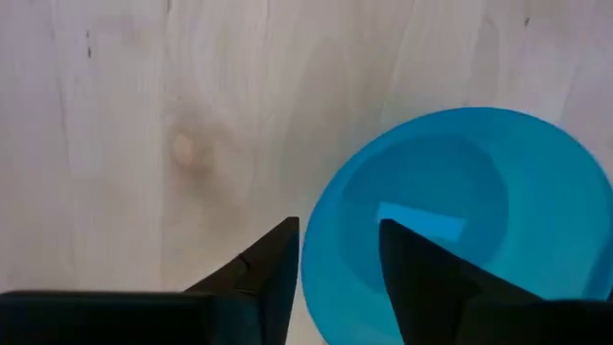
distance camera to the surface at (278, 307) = 7.2 cm
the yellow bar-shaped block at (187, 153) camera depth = Yellow bar-shaped block not visible
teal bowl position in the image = (481, 194)
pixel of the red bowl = Not found
